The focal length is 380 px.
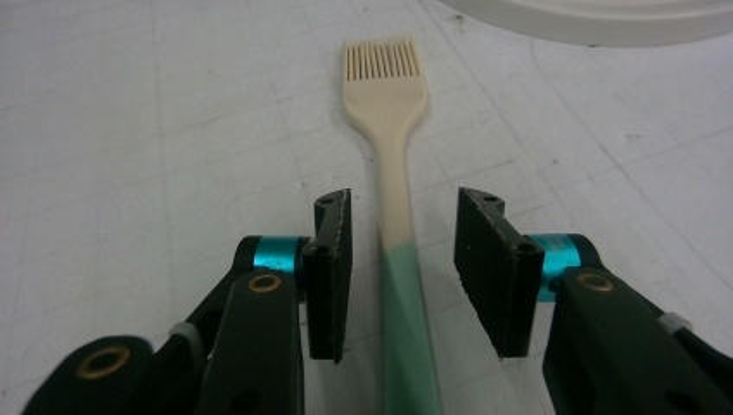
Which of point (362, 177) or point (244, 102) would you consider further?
point (244, 102)

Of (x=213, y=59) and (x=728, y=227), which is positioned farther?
(x=213, y=59)

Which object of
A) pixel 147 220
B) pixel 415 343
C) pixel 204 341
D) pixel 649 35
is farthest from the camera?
pixel 649 35

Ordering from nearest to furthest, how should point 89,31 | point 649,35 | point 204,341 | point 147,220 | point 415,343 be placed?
point 204,341, point 415,343, point 147,220, point 649,35, point 89,31

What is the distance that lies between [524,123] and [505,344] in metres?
0.092

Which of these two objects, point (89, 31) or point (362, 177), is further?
point (89, 31)

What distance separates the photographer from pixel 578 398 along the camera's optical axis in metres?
0.060

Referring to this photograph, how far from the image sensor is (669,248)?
0.111 meters

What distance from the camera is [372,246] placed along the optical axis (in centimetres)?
11.7

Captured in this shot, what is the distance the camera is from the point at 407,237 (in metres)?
0.114

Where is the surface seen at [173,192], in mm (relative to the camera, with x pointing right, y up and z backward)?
(-67, 5, -131)

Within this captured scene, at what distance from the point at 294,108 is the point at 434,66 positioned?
60mm

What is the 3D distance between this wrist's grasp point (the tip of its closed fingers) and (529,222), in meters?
0.043

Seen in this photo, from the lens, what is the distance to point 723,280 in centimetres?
10.5

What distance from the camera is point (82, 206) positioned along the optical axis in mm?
131

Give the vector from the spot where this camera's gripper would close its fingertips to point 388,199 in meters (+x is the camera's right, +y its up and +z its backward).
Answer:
(-0.002, 0.009, -0.009)

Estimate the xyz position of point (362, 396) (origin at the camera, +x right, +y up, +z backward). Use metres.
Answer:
(-0.001, -0.049, -0.096)

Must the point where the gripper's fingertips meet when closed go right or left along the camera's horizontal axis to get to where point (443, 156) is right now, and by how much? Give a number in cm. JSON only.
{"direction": "right", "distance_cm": 1.8}

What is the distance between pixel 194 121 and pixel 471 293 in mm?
121

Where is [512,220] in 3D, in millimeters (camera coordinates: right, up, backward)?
(46, -4, -118)

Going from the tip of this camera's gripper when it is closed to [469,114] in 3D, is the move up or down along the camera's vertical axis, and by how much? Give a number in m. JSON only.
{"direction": "up", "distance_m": 0.041}

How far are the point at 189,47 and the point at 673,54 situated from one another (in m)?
0.207

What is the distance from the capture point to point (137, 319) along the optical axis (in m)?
0.110

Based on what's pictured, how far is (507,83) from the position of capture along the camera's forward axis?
0.486 ft

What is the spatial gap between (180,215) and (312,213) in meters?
0.045

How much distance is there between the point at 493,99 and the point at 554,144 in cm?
2.9

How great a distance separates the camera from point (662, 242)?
0.112 meters
